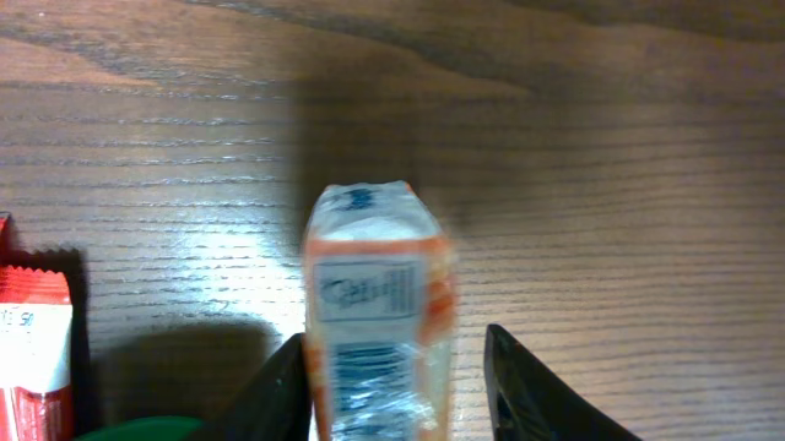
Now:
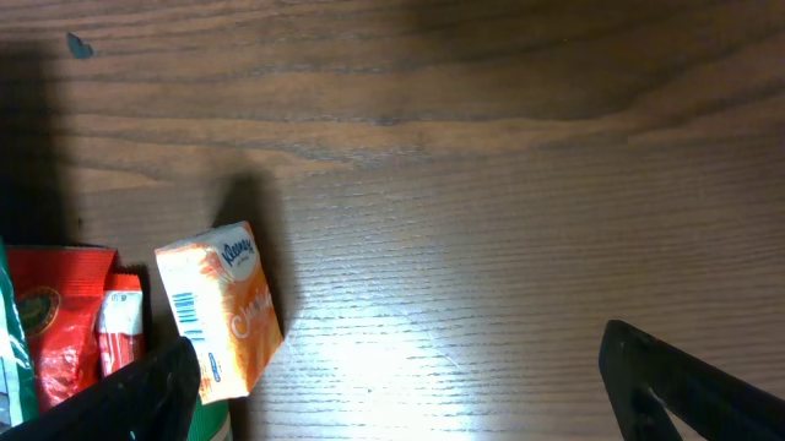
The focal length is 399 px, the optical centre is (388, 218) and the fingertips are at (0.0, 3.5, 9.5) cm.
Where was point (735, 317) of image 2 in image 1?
out of view
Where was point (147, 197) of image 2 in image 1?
[90, 110]
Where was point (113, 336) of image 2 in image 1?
[4, 394]
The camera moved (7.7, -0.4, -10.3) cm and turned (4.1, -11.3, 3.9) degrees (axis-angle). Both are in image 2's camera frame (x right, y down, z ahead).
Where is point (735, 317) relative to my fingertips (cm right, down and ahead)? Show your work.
Match in image 1: out of view, so can't triangulate
Depth ≈ 20.7 cm
Right of the camera ≈ 18.2 cm
Down from the camera ≈ 5.2 cm
From the fingertips = (right, down, depth) - fingertips = (18.2, 5.2, 20.7) - (0.0, 3.5, 9.5) = (18.2, 1.7, 11.2) cm
Would the fingertips close on that exact spot? no
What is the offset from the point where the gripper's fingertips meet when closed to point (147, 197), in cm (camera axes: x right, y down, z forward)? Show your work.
Match in image 1: (90, 110)
Lens distortion: small
Without the rotation = (90, 110) rotated by (-4.1, 11.3, -3.9) degrees = (196, 166)
Parallax in x = 196 - 147 = 49 px
Pixels from centre = 196 - 388 = -192 px
Depth = (focal length * move right - pixels from centre * move ahead) / parallax = (399 * 7.7 - (-192) * (-10.3)) / 49 = (3072.3 - 1977.6) / 49 = 1094.7 / 49 = 22.3 cm
Right of the camera = (x - centre x) * depth / focal length = (147 - 388) * 22.3 / 399 = -13.5 cm
Down from the camera = (y - centre y) * depth / focal length = (197 - 218) * 22.3 / 399 = -1.2 cm
From the fingertips = (right, down, depth) - fingertips = (-13.5, -1.2, 22.3) - (0.0, 3.5, 9.5) = (-13.5, -4.7, 12.8) cm
Would the fingertips close on that exact spot? no
